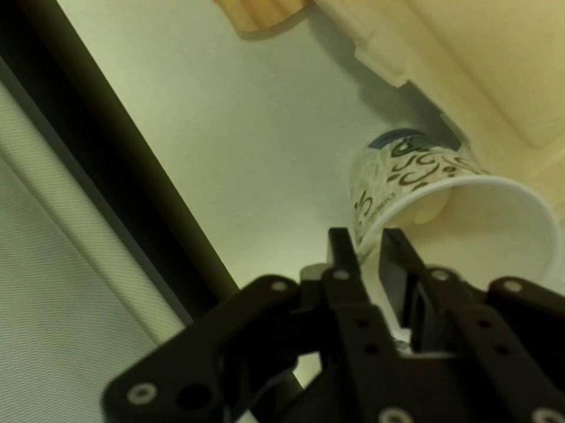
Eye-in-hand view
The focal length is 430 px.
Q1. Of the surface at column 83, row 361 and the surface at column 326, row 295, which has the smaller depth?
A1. The surface at column 326, row 295

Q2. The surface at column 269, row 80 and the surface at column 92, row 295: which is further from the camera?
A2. The surface at column 92, row 295

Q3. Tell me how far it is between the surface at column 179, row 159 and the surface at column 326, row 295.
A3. 0.191m

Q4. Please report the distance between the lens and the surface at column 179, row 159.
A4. 0.281m

